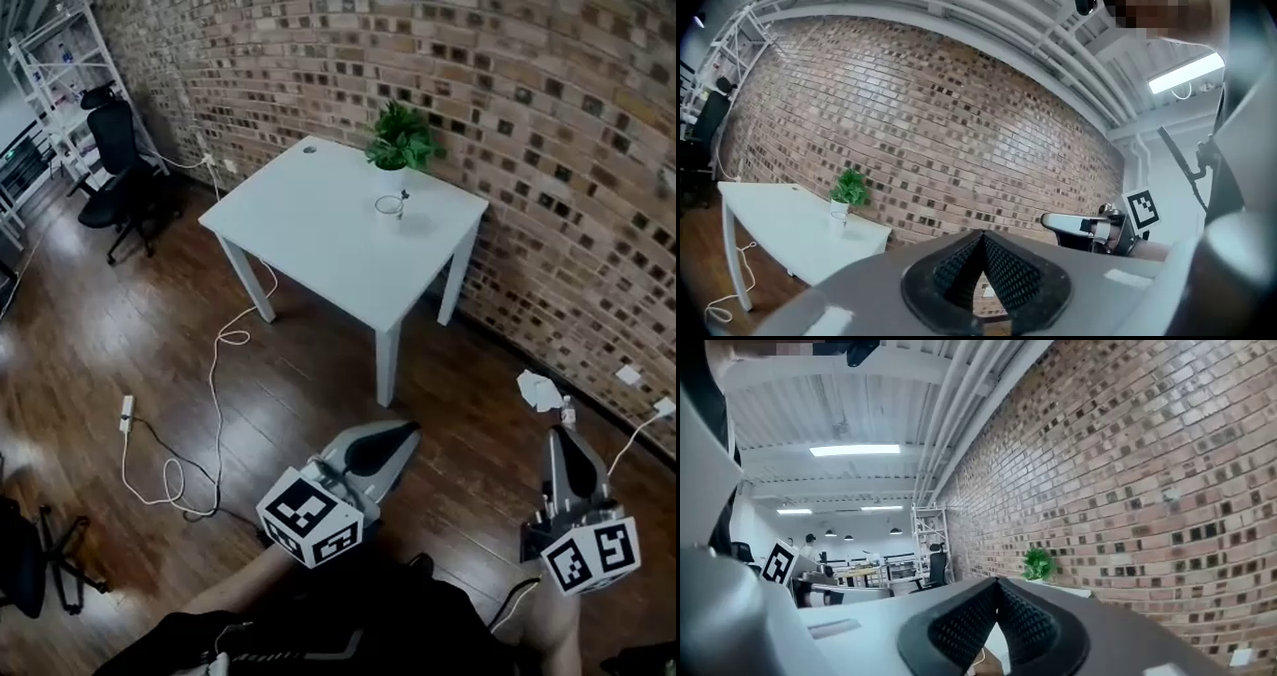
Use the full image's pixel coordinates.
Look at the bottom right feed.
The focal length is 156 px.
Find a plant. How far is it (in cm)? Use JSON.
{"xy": [1037, 563], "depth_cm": 90.8}
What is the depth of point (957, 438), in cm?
263.3
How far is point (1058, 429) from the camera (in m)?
0.88
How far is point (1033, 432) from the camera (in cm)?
105.6
